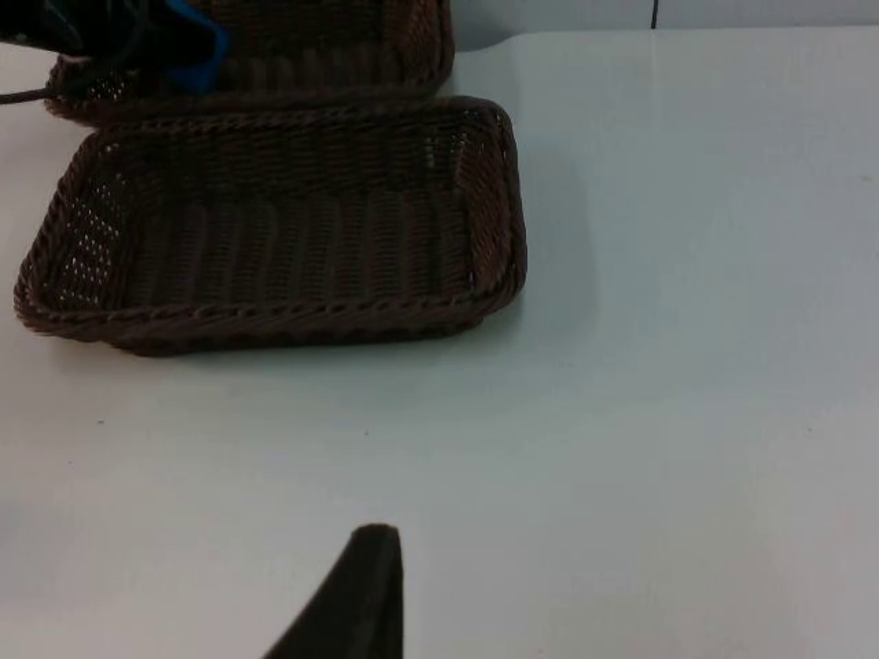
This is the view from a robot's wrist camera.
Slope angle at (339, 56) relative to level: 1°
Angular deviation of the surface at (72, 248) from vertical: 19°
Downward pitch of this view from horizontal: 48°
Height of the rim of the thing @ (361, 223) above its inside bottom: 5.2 centimeters
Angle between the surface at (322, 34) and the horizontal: 76°
